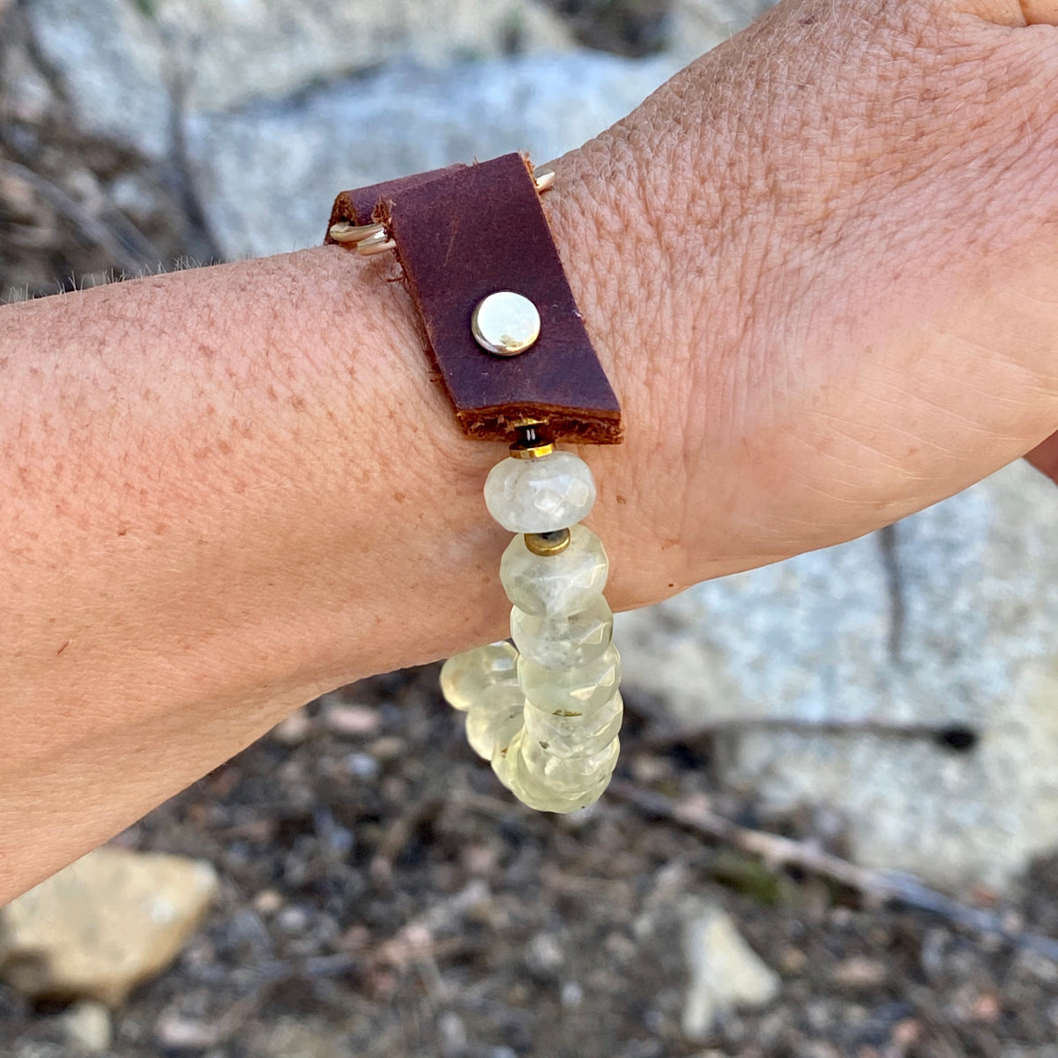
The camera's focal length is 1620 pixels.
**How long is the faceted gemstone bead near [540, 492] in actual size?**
14 millimetres

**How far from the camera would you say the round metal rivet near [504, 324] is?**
201 millimetres

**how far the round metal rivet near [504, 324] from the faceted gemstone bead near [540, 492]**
22 millimetres

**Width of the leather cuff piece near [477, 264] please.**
19 millimetres

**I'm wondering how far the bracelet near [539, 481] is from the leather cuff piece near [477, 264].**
29 millimetres

